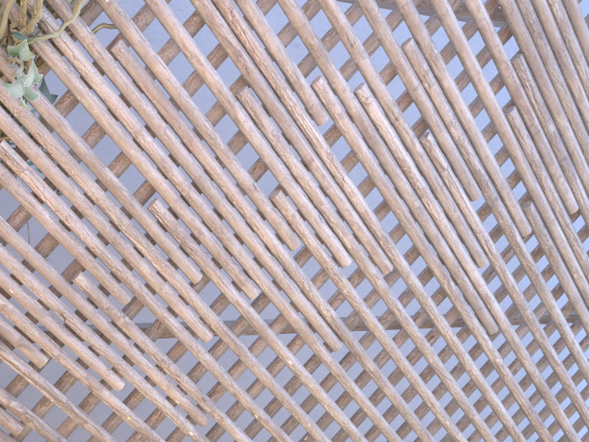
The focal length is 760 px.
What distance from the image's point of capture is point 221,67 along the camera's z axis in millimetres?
3260

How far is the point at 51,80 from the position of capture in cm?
305

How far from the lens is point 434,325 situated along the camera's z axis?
2.35 metres

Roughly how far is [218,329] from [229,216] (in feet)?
0.86

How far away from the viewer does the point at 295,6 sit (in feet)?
6.44

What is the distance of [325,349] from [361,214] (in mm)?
346

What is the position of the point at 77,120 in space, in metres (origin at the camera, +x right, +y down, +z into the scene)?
(-0.79, -0.34, 3.09)

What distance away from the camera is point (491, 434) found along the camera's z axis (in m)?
2.35

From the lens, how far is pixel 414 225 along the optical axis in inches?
84.8

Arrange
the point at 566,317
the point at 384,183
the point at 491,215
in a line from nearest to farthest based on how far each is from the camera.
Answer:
the point at 384,183 < the point at 566,317 < the point at 491,215

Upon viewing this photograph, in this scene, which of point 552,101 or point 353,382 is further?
point 552,101

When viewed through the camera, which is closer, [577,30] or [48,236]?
[48,236]

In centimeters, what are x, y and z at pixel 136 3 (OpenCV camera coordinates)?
(-56, -71, 314)

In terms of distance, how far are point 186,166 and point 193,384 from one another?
0.50 meters

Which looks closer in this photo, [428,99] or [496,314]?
[428,99]

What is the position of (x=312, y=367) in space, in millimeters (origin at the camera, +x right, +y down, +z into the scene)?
(53, 383, 2115)

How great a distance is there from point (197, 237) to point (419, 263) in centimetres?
189

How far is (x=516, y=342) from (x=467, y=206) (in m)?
0.45

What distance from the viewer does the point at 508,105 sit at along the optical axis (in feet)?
7.65

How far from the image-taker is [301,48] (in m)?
3.36

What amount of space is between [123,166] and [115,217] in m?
0.12

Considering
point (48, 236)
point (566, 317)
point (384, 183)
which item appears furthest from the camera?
point (566, 317)

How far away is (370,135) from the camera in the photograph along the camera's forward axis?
6.80 ft
